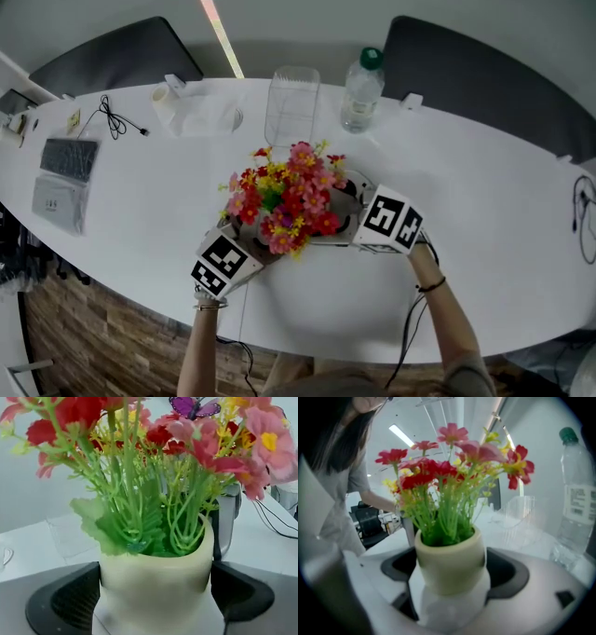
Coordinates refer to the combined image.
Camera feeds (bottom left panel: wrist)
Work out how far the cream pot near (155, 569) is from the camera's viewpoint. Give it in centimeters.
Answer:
roughly 6.5 cm
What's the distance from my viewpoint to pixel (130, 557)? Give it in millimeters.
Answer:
roughly 69 mm
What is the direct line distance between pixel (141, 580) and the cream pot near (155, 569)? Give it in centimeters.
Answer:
roughly 1.2 cm
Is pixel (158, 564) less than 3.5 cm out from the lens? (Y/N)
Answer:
N
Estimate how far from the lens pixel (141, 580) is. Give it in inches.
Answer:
roughly 2.6 in
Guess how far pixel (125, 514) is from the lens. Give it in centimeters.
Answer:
roughly 7.4 cm
